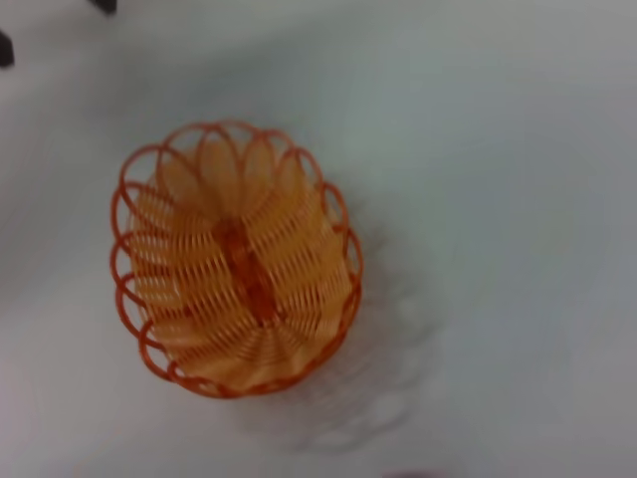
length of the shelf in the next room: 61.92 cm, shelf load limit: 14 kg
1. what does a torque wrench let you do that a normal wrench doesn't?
it lets you tighten a bolt to a specific torque so you don't over- or under-tighten it.
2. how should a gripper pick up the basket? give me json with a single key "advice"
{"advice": "pinch the looped rim gently on one side and lift slowly, since squeezing hard could bend the thin loops"}
3. As seen in the photo, which lies farther from the camera: the spot at column 522, row 463 or the basket at column 237, row 289?
The basket at column 237, row 289
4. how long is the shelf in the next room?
the shelf in the next room is 61.92 cm long.
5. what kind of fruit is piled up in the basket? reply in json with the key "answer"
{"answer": "there's no fruit in it, the basket looks empty"}
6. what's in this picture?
a slightly blurry view of an orange woven basket with a looped rim on a pale, plain surface, casting a soft shadow.
7. Depth to the spot at column 493, row 258, please.
337 mm
8. Which has the lower depth value, the spot at column 146, row 44 or the spot at column 398, row 106?
The spot at column 398, row 106
9. From where this photo was taken, how far away is the spot at column 405, row 207?
363 mm
